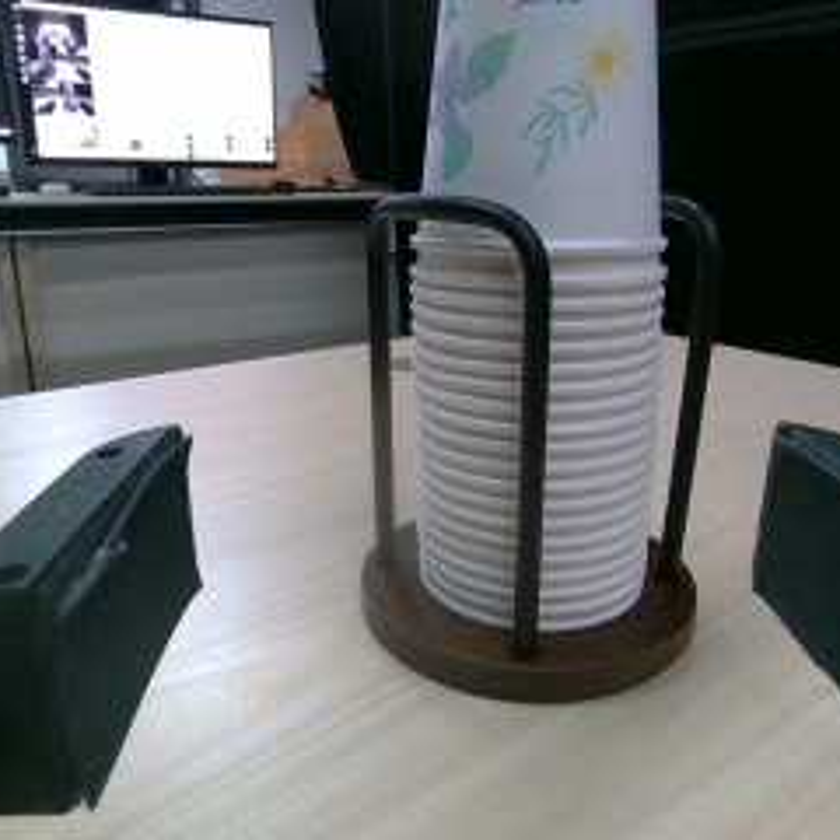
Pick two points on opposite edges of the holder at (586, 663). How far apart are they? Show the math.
Real span ≈ 11.9 cm
Edges: (535, 701), (544, 247)
Span in the image = √((544 − 535)² + (701 − 247)²) = 454 px
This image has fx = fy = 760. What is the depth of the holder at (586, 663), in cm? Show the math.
Depth = focal length × real span ÷ span in the image = 760 × 11.9 ÷ 454 = 19.9 cm
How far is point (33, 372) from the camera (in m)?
1.508
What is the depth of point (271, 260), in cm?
174.5
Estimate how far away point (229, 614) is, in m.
0.246
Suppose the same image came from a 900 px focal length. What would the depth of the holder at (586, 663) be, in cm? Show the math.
Depth = focal length × real span ÷ span in the image = 900 × 11.9 ÷ 454 = 23.6 cm
